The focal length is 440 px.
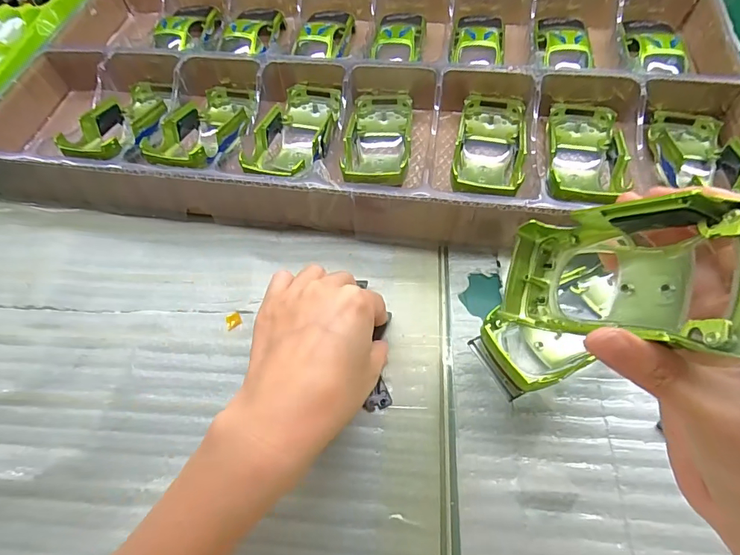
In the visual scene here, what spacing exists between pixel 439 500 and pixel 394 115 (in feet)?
1.056

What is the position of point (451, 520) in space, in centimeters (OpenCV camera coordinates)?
(4.6, 13.8, 24.9)

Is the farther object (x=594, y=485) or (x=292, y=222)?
(x=292, y=222)

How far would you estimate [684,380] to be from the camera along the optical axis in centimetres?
14.9

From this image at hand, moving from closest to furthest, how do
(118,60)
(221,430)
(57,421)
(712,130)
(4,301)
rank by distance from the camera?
1. (221,430)
2. (57,421)
3. (4,301)
4. (712,130)
5. (118,60)

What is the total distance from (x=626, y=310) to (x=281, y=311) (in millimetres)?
164

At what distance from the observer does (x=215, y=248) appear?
0.348 m

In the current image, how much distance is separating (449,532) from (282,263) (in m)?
0.212

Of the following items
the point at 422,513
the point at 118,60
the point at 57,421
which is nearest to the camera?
the point at 422,513

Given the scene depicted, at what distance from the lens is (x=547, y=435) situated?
26.7 centimetres

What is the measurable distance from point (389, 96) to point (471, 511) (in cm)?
34.6

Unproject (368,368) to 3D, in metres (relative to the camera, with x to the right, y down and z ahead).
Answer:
(-0.001, 0.049, 0.235)

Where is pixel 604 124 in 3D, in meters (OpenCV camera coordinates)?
(0.202, -0.132, 0.382)

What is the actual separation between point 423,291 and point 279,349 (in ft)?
0.458

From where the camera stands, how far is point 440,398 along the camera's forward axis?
28.4cm

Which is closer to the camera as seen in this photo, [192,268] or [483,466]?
[483,466]

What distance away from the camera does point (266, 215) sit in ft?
1.145

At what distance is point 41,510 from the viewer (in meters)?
0.260

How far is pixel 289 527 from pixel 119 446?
12.2 centimetres

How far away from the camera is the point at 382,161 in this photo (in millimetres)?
382

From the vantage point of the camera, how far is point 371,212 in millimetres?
332

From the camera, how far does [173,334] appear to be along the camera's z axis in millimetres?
314

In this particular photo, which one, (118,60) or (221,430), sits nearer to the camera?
(221,430)
